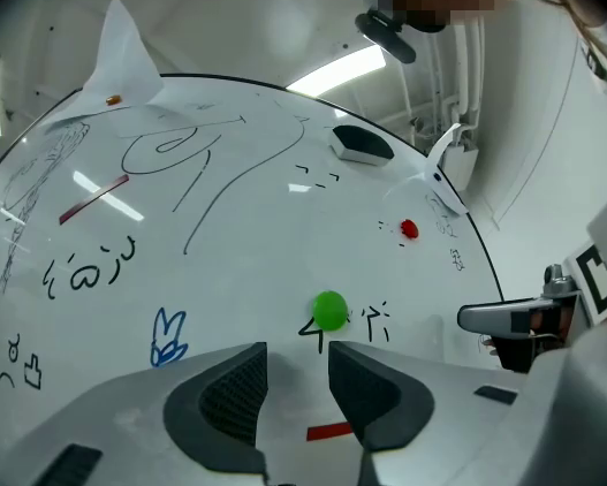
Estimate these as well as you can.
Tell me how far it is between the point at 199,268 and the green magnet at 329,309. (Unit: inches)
3.9 in or so.
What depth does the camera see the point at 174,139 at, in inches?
Estimated at 6.4 in.
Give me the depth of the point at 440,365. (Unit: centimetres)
Its depth is about 5.8 cm.
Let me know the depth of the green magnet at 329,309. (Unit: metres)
0.122 m from the camera.
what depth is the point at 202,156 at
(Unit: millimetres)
Its depth is about 163 mm.
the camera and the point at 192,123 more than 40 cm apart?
nope
